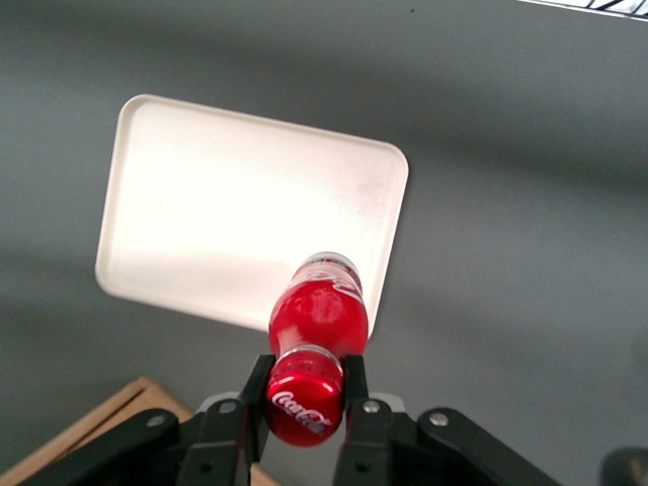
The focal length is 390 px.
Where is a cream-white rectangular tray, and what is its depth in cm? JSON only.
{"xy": [221, 197], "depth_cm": 51.6}
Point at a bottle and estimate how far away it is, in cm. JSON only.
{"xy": [318, 319], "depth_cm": 17.8}
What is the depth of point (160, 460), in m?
0.097
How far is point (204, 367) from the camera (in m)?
0.537
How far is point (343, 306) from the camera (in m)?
0.191
